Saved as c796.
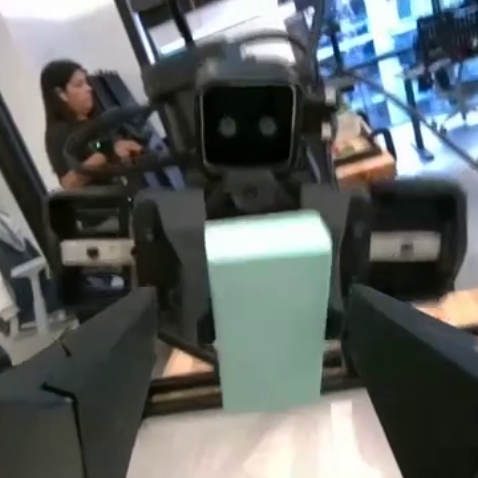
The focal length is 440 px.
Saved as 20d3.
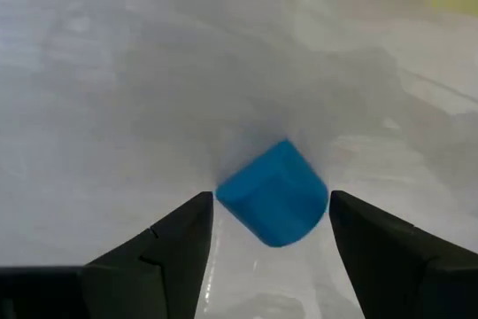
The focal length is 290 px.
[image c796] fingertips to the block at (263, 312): 5 millimeters
